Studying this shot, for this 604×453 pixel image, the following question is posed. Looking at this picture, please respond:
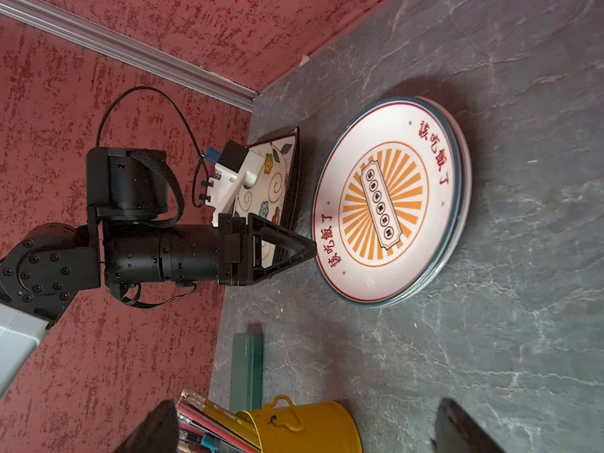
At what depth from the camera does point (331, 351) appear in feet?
1.34

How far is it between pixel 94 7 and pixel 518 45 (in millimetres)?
640

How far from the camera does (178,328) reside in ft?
2.37

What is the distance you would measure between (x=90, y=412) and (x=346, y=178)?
64.8 cm

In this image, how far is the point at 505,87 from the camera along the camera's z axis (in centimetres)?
27.8

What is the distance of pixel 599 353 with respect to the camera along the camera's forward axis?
0.661 ft

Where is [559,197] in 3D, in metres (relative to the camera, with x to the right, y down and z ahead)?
(0.180, -0.019, 0.233)

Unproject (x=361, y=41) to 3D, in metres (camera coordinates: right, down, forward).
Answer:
(0.081, -0.235, 0.454)

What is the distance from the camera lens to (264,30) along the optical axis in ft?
1.83

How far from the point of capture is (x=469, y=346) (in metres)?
0.27

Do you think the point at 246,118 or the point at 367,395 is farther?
the point at 246,118

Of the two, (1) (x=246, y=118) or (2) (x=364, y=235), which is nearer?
(2) (x=364, y=235)

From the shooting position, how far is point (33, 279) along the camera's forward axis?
0.27 meters

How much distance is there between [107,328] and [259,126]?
486 millimetres

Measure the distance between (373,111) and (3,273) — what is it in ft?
1.20

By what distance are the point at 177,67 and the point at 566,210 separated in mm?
710

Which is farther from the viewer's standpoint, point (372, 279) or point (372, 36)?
point (372, 36)

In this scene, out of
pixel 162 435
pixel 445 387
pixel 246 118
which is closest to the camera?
pixel 162 435

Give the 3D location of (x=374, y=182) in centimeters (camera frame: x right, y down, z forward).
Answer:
(8.1, -4.6, 37.0)

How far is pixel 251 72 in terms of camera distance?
0.71 meters

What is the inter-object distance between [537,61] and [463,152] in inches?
3.23

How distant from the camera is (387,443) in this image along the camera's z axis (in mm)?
317

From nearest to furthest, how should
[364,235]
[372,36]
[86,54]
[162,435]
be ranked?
[162,435] < [364,235] < [372,36] < [86,54]
